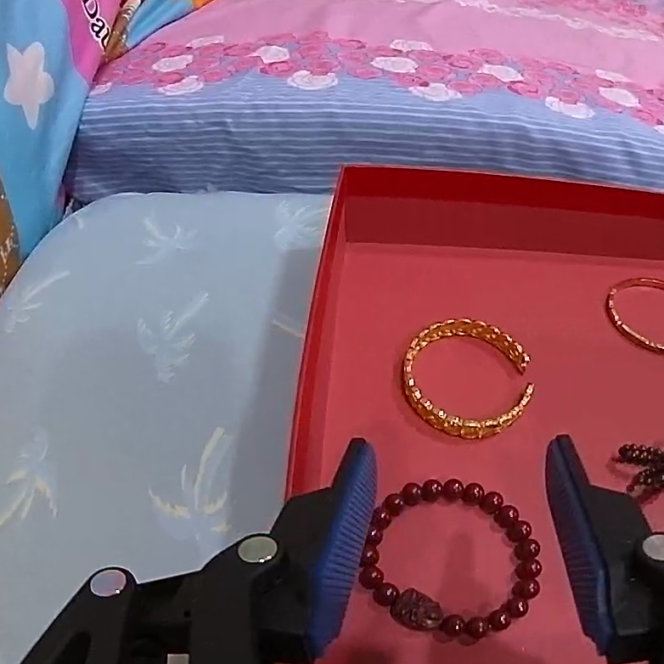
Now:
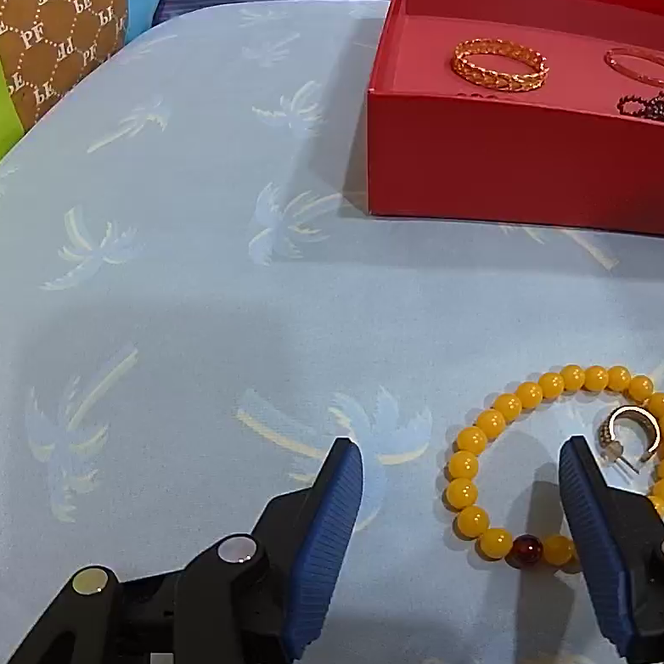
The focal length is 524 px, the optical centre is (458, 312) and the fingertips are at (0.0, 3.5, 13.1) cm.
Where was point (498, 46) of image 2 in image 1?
[465, 327]
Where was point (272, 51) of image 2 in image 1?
[172, 332]
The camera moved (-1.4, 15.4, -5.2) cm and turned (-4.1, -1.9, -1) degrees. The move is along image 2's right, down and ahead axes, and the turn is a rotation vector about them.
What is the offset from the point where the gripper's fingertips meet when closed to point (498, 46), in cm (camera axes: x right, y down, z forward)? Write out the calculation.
Same point in image 1: (465, 327)
Lens distortion: too large to triangulate
Depth ≈ 29.4 cm
Right of the camera ≈ 2.5 cm
Down from the camera ≈ -16.5 cm
Offset = (right, down, depth) - fingertips = (2.5, -16.5, 29.4) - (0.0, 3.5, 13.1) = (2.5, -20.0, 16.3) cm
Would the fingertips close on that exact spot? no
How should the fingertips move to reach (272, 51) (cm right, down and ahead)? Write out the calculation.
Same point in image 1: (172, 332)
Lens distortion: too large to triangulate
Depth ≈ 27.8 cm
Right of the camera ≈ -11.4 cm
Down from the camera ≈ -16.0 cm
Offset = (right, down, depth) - fingertips = (-11.4, -16.0, 27.8) - (0.0, 3.5, 13.1) = (-11.4, -19.5, 14.7) cm
Would the fingertips close on that exact spot? no
